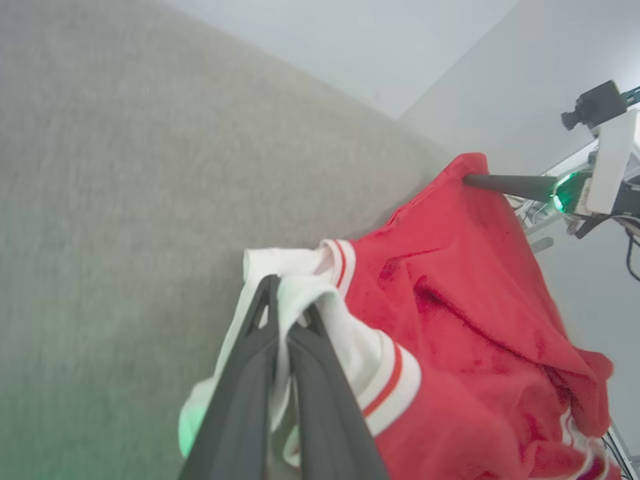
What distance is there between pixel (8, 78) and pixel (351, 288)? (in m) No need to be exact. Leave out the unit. 0.19
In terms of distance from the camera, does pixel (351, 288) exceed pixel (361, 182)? no
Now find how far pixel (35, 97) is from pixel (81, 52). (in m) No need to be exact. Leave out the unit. 0.05
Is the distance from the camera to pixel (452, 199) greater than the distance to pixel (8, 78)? yes
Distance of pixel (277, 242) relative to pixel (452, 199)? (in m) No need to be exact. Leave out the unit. 0.24
